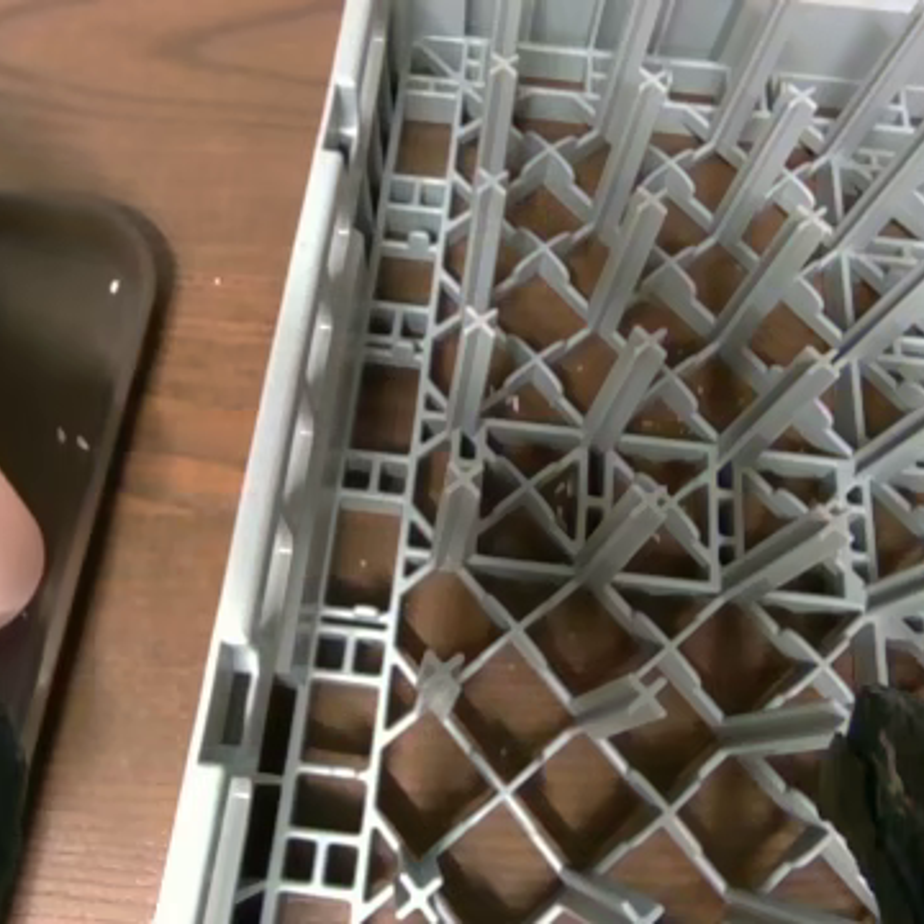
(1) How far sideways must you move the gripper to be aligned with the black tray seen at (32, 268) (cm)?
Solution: left 17.1
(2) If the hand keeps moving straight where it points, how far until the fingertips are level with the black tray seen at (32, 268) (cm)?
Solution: 29.3
